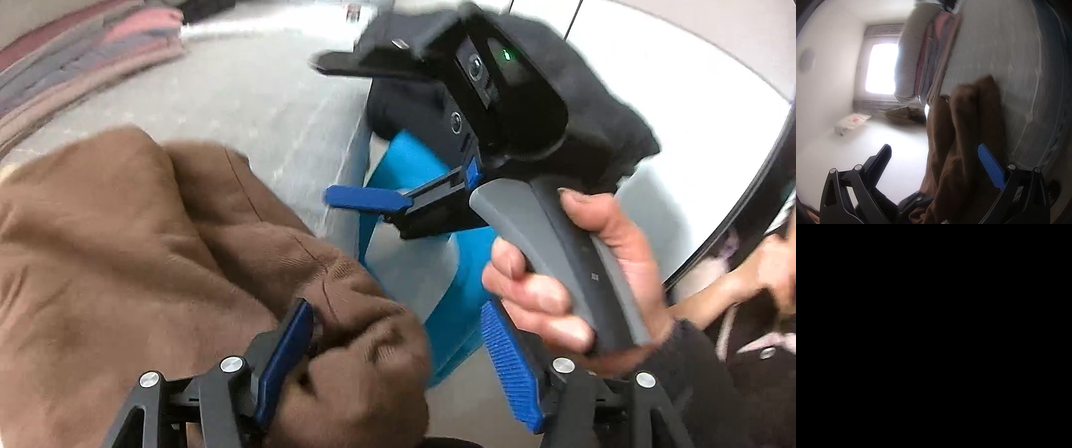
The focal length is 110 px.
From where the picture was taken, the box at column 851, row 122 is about 1.68 metres away.
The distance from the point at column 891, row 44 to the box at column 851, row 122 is 2.16 metres.
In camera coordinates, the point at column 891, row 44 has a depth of 2.16 metres.
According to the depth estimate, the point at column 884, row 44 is 2.14 metres from the camera.
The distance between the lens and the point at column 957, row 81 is 0.46 metres.
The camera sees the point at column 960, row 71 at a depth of 0.44 metres.
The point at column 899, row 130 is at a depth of 2.39 metres.
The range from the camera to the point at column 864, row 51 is 2.10 metres.
